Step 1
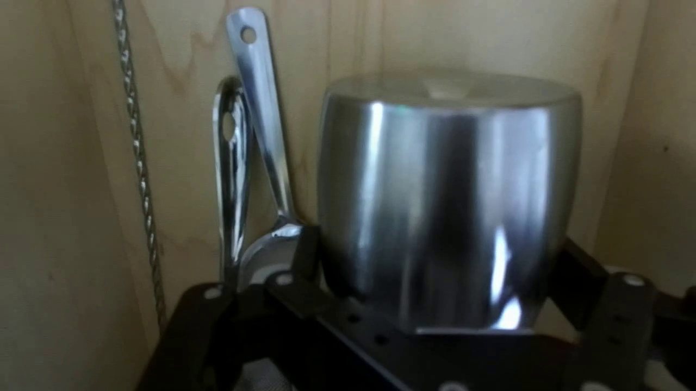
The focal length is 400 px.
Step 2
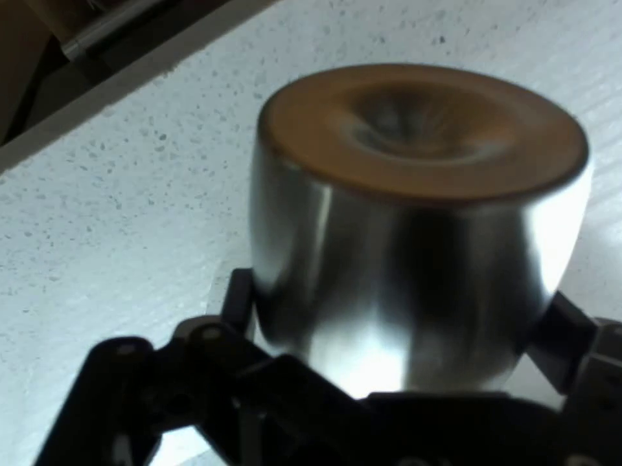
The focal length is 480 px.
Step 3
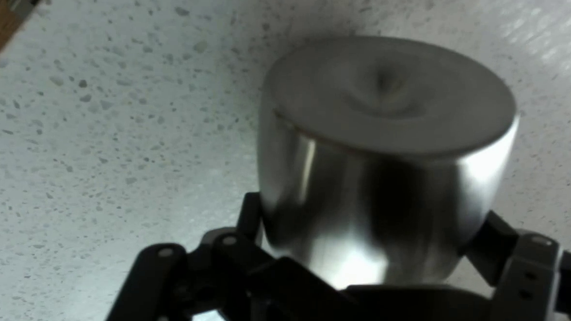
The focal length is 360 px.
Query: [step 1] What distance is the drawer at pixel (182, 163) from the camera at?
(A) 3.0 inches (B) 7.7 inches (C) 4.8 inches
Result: B
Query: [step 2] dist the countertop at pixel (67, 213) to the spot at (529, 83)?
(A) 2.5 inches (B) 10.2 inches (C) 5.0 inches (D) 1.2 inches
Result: B
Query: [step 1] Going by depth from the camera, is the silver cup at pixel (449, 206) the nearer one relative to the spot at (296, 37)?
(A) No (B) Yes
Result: B
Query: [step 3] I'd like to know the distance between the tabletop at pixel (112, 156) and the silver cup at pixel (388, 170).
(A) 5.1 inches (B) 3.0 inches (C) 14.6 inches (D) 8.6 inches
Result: A
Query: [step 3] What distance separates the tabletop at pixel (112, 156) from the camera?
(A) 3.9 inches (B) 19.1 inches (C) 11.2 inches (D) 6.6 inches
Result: D
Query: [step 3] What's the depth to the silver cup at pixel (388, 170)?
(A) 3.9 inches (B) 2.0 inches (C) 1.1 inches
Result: A
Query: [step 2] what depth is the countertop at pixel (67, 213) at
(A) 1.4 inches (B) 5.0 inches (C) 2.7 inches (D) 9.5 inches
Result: D
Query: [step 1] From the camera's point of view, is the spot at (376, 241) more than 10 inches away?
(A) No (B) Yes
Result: A
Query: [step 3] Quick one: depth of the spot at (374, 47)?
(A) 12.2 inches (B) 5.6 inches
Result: B
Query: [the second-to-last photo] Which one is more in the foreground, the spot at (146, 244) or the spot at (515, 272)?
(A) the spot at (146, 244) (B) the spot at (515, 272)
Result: B
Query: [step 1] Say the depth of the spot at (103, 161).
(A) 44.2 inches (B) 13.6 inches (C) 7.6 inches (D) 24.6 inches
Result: C
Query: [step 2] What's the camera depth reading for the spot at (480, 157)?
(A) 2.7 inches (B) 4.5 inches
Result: B
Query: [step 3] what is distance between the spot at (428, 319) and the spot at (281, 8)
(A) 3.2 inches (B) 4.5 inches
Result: B
